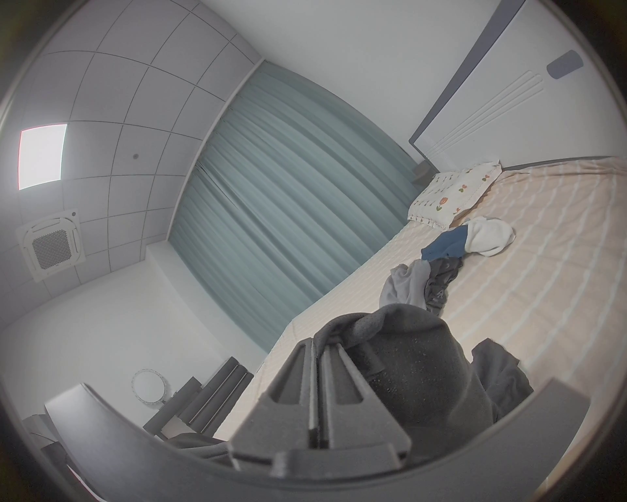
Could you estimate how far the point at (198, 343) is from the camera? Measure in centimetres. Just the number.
221.1
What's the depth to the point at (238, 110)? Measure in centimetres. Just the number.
165.1
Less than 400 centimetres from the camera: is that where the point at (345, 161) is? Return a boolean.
true
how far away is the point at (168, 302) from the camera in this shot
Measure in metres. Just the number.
2.281
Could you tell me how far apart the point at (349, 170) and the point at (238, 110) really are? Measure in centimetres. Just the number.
162.8
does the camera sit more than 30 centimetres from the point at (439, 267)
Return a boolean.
true
